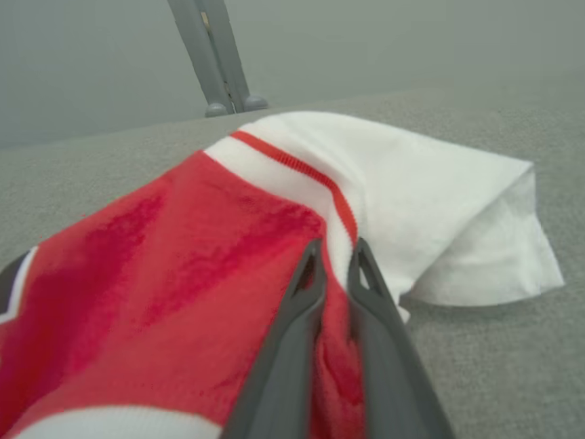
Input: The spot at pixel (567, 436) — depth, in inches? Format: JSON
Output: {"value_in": 3.5}
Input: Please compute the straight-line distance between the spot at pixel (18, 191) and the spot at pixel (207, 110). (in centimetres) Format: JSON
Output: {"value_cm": 38.2}
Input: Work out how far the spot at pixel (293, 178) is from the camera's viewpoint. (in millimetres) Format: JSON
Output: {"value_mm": 135}
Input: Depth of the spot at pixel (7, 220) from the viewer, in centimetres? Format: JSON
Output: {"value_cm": 21.9}
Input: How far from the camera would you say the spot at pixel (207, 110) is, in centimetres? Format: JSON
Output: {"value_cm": 58.6}
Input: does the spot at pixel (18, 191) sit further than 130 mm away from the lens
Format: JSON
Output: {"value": true}
